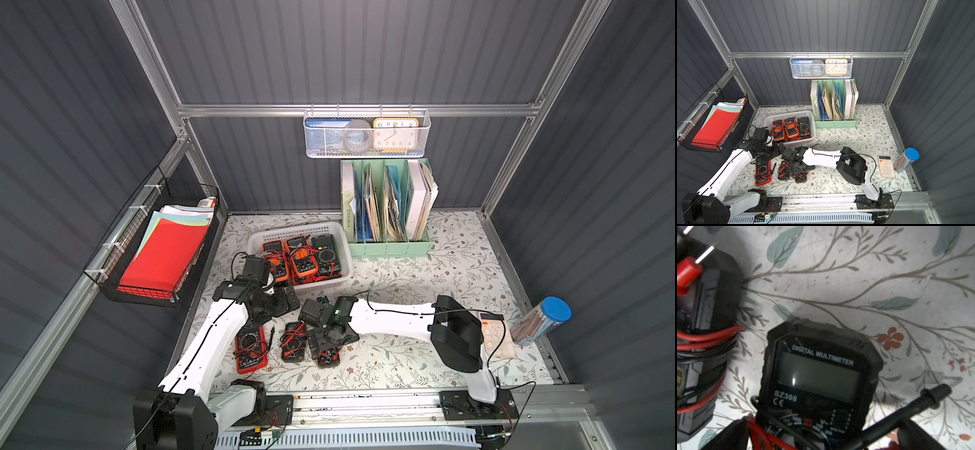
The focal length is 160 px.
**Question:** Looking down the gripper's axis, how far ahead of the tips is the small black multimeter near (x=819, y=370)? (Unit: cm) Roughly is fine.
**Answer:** Approximately 1 centimeter.

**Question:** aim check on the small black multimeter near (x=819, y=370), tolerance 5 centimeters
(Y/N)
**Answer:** Y.

